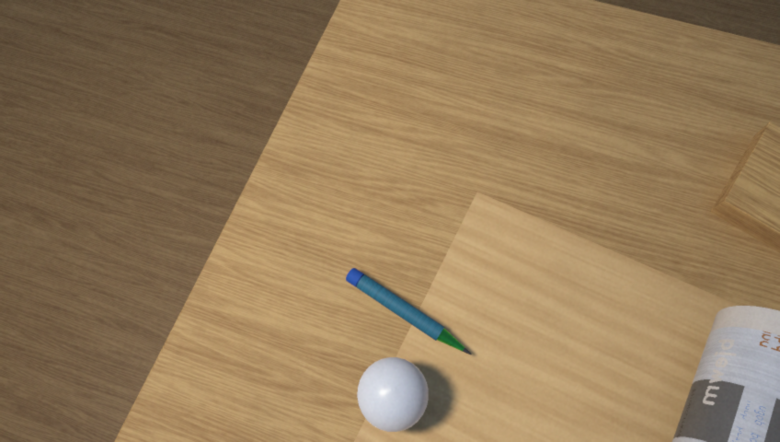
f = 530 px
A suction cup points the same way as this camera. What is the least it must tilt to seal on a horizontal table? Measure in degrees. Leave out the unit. 24
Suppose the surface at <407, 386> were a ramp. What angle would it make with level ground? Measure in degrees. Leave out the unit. 23
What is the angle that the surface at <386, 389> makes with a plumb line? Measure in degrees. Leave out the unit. 80
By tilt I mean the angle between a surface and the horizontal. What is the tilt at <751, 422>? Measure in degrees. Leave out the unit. 24
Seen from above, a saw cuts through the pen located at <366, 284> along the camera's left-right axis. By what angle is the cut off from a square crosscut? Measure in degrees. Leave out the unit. 56
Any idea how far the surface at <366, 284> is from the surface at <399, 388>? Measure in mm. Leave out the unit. 80
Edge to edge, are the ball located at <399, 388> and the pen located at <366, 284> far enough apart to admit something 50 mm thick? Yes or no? No.
